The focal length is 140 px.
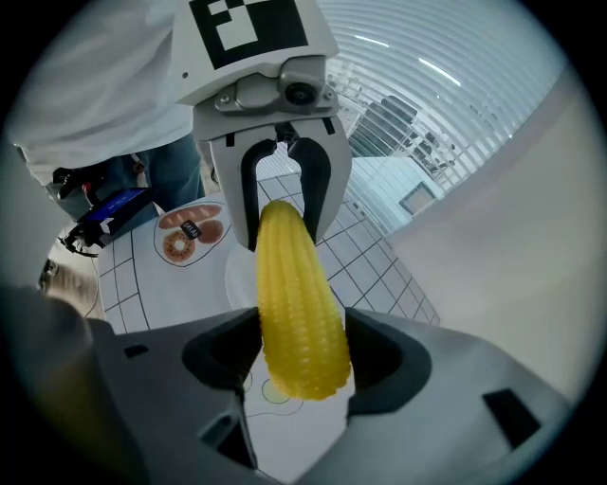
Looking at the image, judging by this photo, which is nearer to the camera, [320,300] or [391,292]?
[320,300]

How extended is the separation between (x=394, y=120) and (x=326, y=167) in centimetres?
32.9

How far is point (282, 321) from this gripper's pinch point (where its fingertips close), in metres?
0.039

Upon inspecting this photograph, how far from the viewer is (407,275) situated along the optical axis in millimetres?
323

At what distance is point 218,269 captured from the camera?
0.684 ft

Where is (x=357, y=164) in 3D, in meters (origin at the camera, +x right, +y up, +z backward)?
(0.158, 0.227, -0.382)

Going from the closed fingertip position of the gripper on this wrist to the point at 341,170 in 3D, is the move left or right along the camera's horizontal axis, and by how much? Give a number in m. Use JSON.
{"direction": "right", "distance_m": 0.038}

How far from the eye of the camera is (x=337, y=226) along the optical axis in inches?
12.80

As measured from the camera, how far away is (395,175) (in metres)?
0.314

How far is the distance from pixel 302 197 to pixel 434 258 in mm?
351

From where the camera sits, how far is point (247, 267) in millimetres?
223

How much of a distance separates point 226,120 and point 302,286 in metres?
0.119

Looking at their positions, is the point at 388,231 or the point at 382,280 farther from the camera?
the point at 388,231

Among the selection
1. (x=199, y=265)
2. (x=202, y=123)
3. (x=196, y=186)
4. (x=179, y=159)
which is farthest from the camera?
(x=196, y=186)

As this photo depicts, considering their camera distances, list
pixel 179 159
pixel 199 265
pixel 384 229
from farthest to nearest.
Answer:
pixel 384 229 > pixel 179 159 > pixel 199 265

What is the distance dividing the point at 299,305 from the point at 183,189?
1.380ft

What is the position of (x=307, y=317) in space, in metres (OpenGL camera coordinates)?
(0.002, -0.040, -0.069)

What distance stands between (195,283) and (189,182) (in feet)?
0.919

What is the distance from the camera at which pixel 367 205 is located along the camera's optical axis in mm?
420

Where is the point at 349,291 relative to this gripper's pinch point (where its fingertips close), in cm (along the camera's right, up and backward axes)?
(9.4, -4.4, -15.1)

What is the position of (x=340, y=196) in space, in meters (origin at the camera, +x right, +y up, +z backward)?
(0.032, 0.038, -0.118)

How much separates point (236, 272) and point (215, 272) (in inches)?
1.36

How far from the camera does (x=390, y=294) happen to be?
281 millimetres

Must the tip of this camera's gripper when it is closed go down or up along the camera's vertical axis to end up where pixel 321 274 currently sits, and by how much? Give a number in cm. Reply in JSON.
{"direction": "up", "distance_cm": 3.0}

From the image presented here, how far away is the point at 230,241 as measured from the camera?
0.775 feet

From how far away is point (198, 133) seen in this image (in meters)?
0.071

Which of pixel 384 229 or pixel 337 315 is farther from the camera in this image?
pixel 384 229
